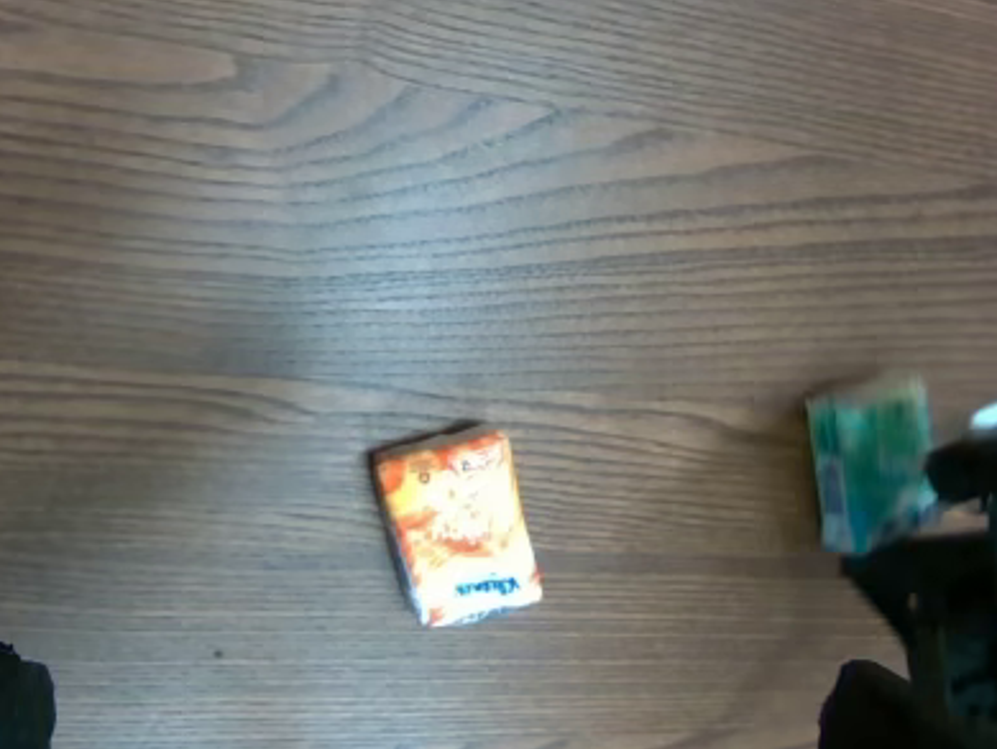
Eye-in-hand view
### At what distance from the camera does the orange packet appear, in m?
Somewhere near 0.325 metres.

